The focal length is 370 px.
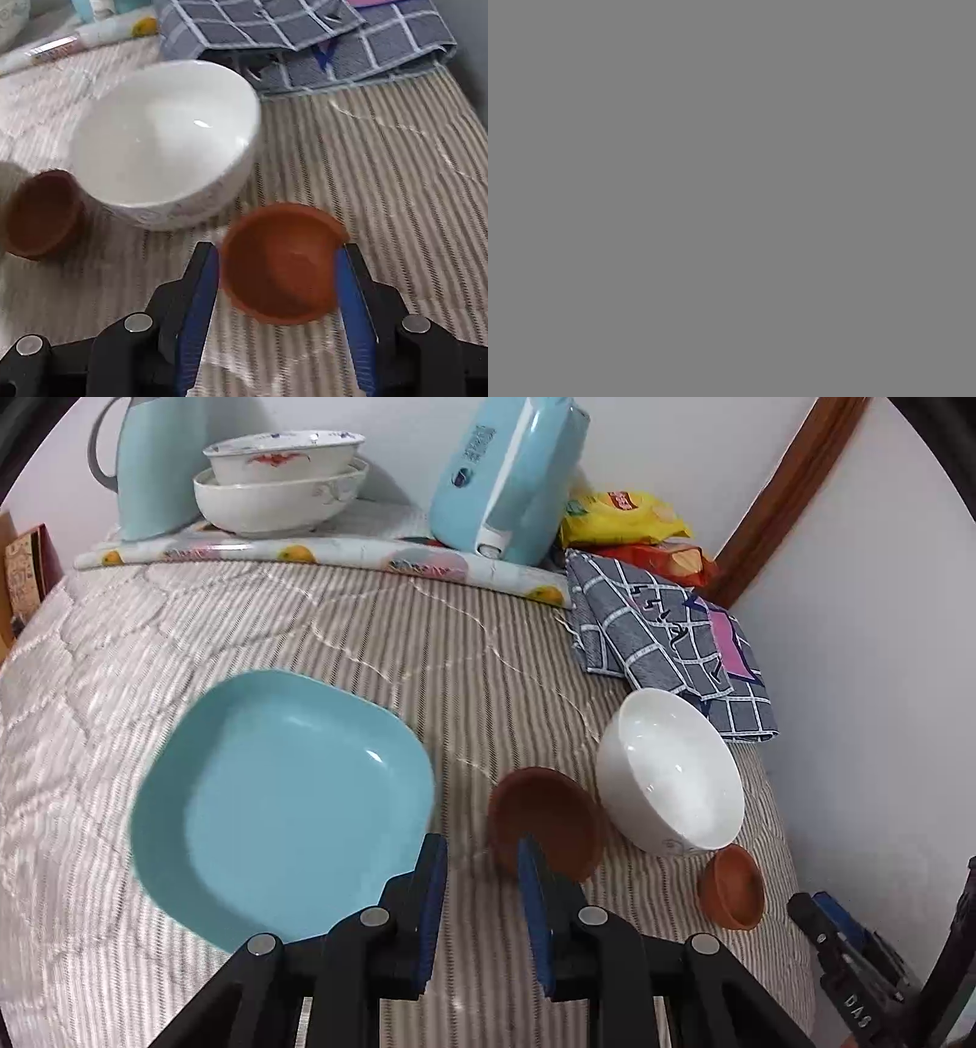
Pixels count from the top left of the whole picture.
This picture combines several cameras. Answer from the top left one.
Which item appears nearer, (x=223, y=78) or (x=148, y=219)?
(x=148, y=219)

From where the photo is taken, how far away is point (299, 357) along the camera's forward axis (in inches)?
7.35

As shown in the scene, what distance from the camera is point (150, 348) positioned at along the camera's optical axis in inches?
3.00

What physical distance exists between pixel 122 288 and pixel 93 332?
0.035 metres

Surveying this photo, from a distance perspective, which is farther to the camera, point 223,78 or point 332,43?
point 332,43

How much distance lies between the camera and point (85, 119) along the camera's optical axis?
0.751 ft

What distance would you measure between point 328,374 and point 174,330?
13.2 cm

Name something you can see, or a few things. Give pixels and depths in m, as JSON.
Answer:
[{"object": "big bowl", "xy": [168, 140], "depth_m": 0.260}]

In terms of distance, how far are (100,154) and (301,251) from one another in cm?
14.2

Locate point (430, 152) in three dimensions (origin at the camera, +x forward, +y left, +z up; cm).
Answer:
(24.7, -13.7, 3.2)

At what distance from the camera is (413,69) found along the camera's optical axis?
0.936 feet

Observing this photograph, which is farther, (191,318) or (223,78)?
(223,78)

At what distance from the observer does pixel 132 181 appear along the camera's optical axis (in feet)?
0.810

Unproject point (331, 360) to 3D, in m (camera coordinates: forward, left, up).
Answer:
(0.183, -0.045, -0.088)

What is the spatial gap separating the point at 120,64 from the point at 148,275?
24.8 centimetres

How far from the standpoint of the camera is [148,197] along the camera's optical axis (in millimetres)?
247

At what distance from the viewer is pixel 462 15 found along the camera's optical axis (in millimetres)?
403

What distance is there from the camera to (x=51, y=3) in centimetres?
51.2
